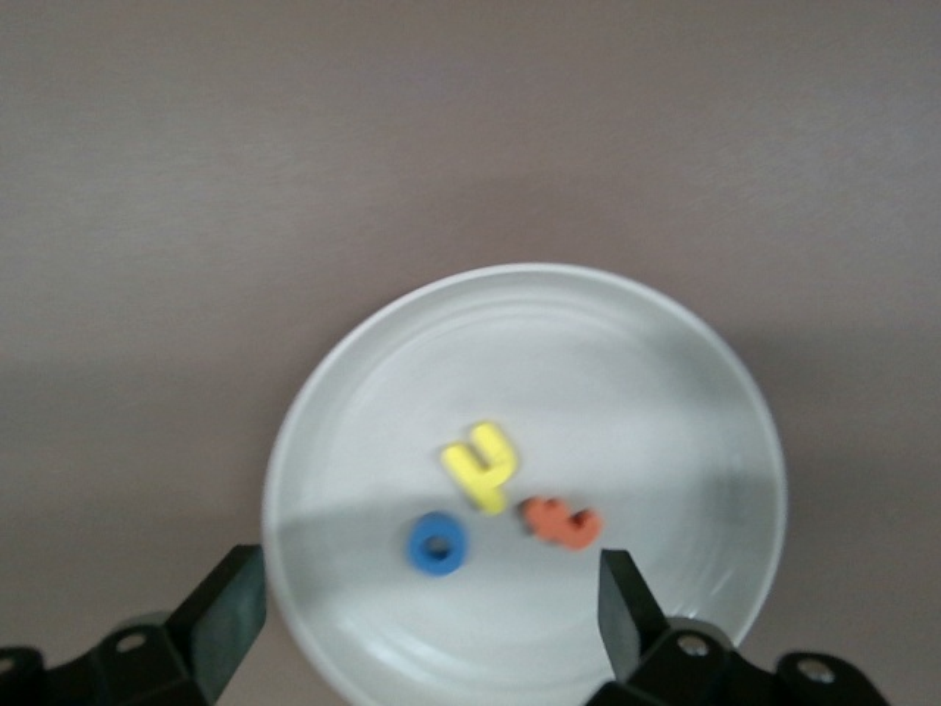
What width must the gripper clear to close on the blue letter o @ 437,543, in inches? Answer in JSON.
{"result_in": 0.9}
